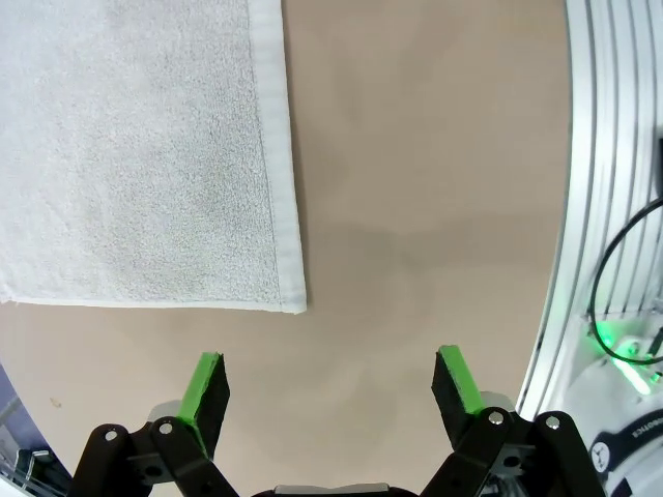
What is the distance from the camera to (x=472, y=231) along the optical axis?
212mm

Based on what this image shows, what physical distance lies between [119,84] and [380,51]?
0.542 feet

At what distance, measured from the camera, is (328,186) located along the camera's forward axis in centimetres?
21.3

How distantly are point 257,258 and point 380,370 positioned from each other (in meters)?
0.12

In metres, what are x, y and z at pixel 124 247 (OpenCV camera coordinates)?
(-0.150, -0.005, 0.247)

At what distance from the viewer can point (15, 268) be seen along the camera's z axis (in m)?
0.27

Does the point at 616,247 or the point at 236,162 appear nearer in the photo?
the point at 236,162

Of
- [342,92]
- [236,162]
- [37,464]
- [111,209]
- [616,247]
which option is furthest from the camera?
[37,464]

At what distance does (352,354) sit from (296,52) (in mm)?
197

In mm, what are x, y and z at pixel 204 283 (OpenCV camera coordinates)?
(-86, 19, 249)

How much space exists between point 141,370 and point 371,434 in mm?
207

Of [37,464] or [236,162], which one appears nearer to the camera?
[236,162]

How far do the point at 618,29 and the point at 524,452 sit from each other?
1.338 ft

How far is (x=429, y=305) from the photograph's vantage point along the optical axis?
23.4 centimetres

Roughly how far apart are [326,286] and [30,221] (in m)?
0.26

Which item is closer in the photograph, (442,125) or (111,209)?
(442,125)

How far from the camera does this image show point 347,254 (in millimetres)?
228

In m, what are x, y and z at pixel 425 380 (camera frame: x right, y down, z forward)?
(0.069, 0.092, 0.259)

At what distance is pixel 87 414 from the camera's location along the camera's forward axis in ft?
1.12

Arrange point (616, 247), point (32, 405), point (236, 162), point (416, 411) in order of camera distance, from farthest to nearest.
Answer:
point (32, 405) > point (616, 247) > point (416, 411) > point (236, 162)

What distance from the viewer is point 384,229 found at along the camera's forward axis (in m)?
0.22

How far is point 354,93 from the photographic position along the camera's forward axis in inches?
7.53

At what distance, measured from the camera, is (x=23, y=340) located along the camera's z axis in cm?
31.4
